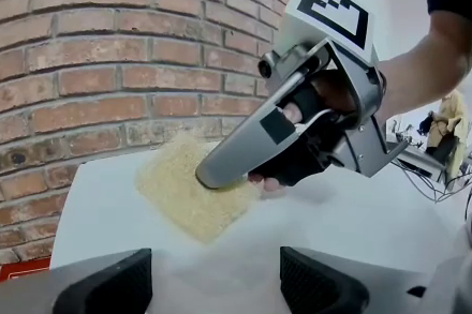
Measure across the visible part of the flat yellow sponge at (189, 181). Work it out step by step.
Real size ≈ 8.9 cm
Edges: (160, 149), (229, 225)
Apparent size = √((229 − 160)² + (225 − 149)²) = 103 px
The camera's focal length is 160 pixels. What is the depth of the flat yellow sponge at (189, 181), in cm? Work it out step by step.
Distance from the camera = focal length × real size ÷ apparent size = 160 × 8.9 ÷ 103 = 13.8 cm
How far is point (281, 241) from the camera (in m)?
0.145
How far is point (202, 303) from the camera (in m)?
0.086
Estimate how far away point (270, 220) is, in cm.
17.4
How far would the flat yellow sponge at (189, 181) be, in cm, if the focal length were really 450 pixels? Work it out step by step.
Distance from the camera = focal length × real size ÷ apparent size = 450 × 8.9 ÷ 103 = 38.9 cm
